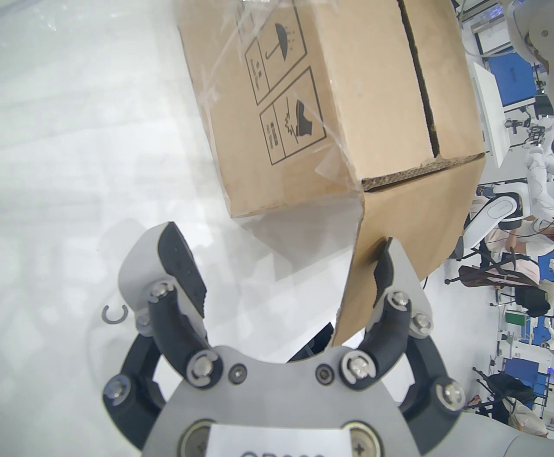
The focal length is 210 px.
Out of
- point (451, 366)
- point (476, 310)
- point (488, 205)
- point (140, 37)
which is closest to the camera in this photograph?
point (140, 37)

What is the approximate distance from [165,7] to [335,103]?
9.56 inches

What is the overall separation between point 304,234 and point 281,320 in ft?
0.379

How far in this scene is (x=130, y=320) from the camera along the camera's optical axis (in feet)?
0.567

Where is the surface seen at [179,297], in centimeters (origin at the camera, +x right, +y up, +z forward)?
(-3.9, -2.6, 7.7)

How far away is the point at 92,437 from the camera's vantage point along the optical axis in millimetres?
150

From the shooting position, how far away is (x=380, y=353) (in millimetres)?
62

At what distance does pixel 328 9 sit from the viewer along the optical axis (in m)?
0.090

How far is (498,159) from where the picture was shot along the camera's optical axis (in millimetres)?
1126

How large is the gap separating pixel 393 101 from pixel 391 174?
0.154 feet

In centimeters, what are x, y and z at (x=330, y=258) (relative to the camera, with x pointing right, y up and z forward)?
(7.2, -4.6, 31.3)

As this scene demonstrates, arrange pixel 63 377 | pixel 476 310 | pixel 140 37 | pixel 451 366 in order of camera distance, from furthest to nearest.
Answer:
pixel 476 310, pixel 451 366, pixel 140 37, pixel 63 377

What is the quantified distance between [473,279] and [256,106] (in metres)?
2.809

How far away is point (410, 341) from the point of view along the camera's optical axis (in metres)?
0.076

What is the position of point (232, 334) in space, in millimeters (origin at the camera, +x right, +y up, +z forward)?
(-55, -117, 224)

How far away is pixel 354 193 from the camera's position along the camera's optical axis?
3.85 inches

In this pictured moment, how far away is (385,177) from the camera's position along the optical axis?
10.8 cm

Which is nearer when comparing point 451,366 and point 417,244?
point 417,244

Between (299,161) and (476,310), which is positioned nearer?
(299,161)

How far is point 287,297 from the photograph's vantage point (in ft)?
0.874

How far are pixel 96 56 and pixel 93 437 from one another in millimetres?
324

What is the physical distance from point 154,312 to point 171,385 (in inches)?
7.13

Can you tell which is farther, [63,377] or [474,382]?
[474,382]
